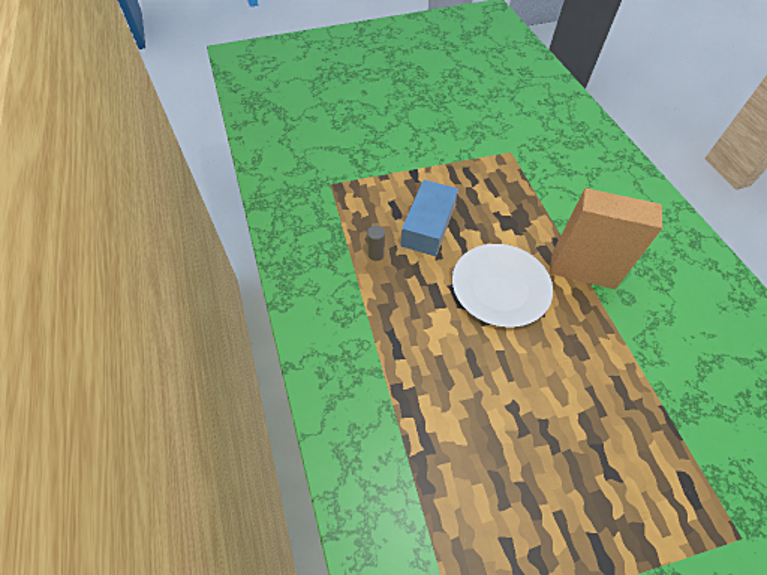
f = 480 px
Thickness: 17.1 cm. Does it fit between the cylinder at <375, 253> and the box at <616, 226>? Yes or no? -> Yes
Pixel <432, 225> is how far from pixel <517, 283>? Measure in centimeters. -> 16.6
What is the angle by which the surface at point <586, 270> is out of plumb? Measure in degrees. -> 0
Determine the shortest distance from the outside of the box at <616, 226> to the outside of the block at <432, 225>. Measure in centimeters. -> 18.1
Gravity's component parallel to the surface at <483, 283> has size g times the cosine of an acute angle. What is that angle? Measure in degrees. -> 90
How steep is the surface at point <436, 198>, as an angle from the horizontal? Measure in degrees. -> 0
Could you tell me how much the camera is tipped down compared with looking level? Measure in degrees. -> 57
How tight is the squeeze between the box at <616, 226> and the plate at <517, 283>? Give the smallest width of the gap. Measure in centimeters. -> 1.0
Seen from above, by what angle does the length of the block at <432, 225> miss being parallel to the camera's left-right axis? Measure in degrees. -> 70
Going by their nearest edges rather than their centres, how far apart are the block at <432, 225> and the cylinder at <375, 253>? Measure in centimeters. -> 3.1
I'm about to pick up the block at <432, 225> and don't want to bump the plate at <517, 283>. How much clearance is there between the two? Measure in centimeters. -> 3.8
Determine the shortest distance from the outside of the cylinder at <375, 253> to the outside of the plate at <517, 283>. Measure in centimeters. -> 11.7
